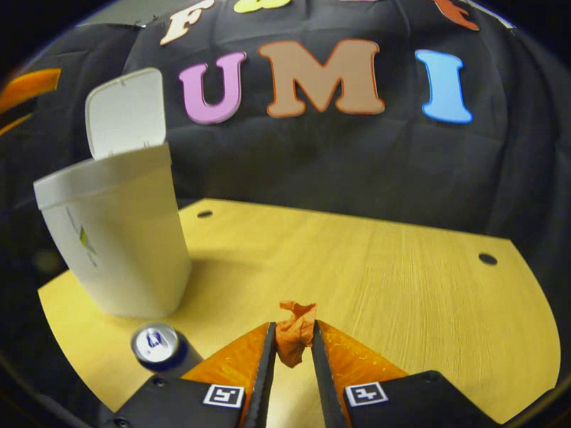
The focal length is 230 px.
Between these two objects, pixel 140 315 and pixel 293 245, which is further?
pixel 293 245

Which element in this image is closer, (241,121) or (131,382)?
(131,382)

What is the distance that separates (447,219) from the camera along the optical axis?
0.639 m

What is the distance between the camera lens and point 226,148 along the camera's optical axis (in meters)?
0.802

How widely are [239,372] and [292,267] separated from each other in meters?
0.379

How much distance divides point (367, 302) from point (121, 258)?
14.81 inches

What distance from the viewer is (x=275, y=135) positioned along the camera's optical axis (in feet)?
2.403

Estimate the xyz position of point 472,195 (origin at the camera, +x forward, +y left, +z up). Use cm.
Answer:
(57.1, -58.9, 9.6)

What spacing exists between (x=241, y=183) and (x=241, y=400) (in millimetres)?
831

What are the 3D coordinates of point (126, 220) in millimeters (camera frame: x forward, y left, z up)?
(234, 189, -1)

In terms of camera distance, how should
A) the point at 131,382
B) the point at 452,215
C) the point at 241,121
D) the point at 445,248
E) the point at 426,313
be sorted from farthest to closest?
the point at 241,121 > the point at 452,215 > the point at 445,248 > the point at 426,313 > the point at 131,382

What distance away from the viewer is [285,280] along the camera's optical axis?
1.358ft

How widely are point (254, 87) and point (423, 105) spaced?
0.526 meters

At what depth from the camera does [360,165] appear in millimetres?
687

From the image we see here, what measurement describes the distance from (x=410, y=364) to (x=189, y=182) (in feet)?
3.183

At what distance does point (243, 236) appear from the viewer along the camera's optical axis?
0.609 m

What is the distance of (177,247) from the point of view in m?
0.371

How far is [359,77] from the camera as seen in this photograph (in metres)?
0.565

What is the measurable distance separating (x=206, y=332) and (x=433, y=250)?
0.536 m

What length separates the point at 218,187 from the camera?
2.892ft

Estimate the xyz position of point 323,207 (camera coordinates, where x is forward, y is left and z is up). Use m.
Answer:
(0.787, -0.129, 0.027)

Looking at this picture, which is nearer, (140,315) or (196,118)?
(140,315)

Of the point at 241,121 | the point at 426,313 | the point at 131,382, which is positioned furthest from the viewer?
the point at 241,121
